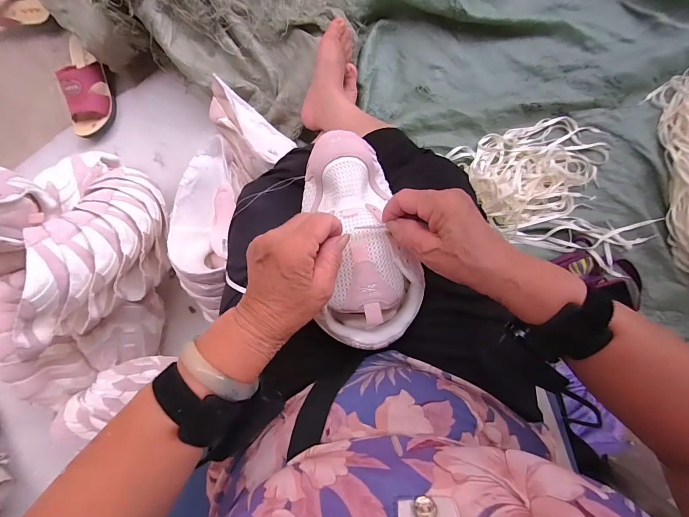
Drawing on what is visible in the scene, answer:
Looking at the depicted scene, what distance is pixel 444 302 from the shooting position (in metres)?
0.39

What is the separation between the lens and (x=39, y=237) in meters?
0.53

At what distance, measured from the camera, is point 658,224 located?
0.72 m

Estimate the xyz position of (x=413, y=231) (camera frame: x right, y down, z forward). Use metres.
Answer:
(0.058, -0.023, 0.282)

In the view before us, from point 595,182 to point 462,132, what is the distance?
30.0 centimetres

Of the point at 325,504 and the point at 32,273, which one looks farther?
the point at 32,273

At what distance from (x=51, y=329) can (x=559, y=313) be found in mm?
699

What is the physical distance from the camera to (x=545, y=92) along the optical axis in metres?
0.73

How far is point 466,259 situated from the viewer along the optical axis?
9.94 inches

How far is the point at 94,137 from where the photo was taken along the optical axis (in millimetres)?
760

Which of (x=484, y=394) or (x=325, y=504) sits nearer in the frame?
(x=325, y=504)

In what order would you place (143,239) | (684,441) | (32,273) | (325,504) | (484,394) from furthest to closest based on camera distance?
(143,239)
(32,273)
(484,394)
(684,441)
(325,504)

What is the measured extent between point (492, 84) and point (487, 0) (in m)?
0.18

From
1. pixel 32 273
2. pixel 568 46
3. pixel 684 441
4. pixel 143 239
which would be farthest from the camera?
pixel 568 46

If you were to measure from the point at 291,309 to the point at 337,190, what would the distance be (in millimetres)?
148

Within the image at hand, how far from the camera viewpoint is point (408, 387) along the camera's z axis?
0.31 metres

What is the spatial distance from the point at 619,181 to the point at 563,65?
0.916 feet

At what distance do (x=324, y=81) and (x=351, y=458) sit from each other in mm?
599

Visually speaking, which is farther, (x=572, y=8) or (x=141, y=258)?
(x=572, y=8)

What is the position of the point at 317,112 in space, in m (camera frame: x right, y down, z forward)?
(-0.049, -0.270, 0.627)

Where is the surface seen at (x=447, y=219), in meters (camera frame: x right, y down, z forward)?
(0.078, -0.029, 0.258)

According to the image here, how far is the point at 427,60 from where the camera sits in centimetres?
73.9

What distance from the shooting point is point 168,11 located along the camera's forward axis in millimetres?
627
